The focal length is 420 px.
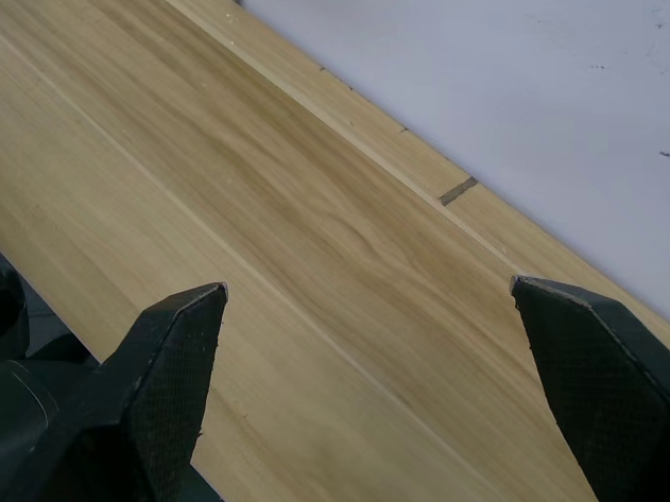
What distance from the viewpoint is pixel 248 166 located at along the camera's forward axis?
11.66 inches

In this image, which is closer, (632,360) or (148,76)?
(632,360)

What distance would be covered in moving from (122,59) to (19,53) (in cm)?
7.4

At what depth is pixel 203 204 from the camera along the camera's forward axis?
0.900 feet

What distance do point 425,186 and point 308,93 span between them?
0.419 ft

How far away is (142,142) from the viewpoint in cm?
29.2

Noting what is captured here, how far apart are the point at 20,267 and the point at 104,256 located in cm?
4.7

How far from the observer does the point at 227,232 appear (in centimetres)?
26.7

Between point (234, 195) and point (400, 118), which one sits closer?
point (234, 195)

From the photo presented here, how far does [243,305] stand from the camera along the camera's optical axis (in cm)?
24.5

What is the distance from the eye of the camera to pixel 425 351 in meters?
0.25

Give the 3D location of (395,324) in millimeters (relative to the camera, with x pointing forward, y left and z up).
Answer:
(257, -37, -45)

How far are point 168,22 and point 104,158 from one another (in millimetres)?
164

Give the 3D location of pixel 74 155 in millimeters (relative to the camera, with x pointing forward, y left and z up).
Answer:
(280, 178, 65)

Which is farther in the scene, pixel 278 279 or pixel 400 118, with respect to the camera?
pixel 400 118

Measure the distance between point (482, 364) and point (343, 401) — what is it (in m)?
0.09

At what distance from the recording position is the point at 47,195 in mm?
264

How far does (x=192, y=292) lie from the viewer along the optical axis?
95mm

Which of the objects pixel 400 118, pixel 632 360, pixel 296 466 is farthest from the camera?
pixel 400 118

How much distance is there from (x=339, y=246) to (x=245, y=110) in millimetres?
139

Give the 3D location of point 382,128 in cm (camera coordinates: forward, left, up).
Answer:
(34.9, -4.0, 10.3)

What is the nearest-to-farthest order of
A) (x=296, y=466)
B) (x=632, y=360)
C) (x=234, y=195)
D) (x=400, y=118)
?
(x=632, y=360)
(x=296, y=466)
(x=234, y=195)
(x=400, y=118)

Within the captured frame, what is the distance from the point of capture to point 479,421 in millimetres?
240
